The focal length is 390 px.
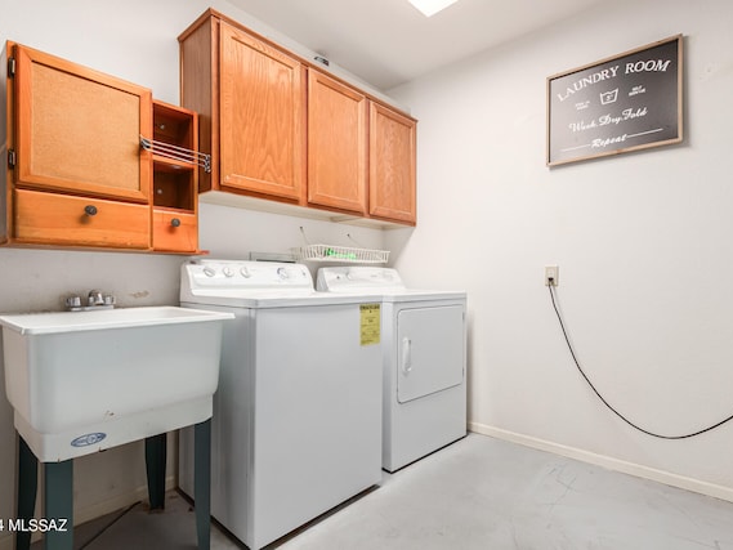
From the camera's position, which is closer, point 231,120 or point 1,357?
point 1,357

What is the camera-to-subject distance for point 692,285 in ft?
6.19

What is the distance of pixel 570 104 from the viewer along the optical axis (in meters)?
2.23

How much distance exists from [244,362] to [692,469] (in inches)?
84.5

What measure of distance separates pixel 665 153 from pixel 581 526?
1.78m

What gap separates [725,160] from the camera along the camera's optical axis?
181cm

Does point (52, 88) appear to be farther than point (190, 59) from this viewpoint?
No

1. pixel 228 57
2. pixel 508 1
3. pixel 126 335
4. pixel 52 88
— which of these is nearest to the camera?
pixel 126 335

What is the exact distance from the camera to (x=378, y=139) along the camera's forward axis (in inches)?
104

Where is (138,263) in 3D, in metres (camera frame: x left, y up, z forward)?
(1.04, 0.05, 1.80)

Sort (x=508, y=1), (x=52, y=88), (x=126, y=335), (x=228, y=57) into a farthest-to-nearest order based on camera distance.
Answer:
(x=508, y=1)
(x=228, y=57)
(x=52, y=88)
(x=126, y=335)

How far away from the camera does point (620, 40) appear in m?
2.08

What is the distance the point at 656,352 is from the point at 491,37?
6.74 ft

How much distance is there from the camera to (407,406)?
2.13 metres

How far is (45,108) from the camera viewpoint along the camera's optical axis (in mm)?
1370

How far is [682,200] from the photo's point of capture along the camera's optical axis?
6.28 ft

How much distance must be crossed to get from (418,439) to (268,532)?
97cm

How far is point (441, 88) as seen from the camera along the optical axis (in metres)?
2.84

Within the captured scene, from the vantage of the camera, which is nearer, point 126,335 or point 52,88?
point 126,335

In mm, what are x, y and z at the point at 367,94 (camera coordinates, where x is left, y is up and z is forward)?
(-9, 1176, 2567)

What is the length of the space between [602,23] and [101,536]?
3.39m

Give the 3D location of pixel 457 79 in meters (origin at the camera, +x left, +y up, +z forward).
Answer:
(-0.64, 1.37, 2.74)

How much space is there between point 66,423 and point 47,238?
666mm
